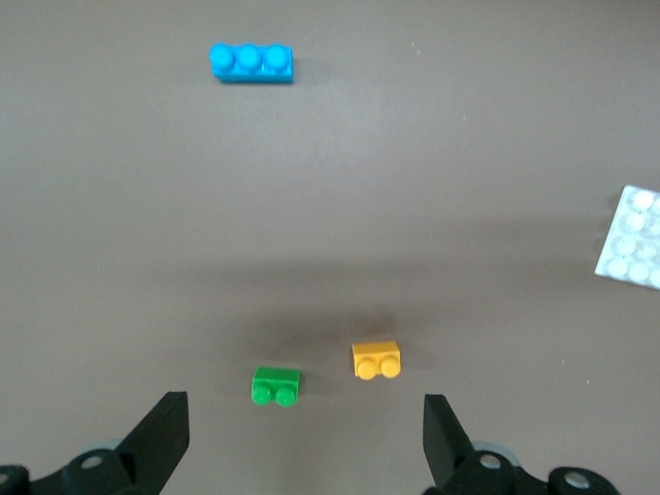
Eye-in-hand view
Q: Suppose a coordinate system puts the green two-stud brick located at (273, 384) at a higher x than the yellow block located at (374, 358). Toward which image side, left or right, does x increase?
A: Left.
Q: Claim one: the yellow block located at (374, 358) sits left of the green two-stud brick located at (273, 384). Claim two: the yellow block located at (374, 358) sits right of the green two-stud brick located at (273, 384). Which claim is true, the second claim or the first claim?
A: The second claim.
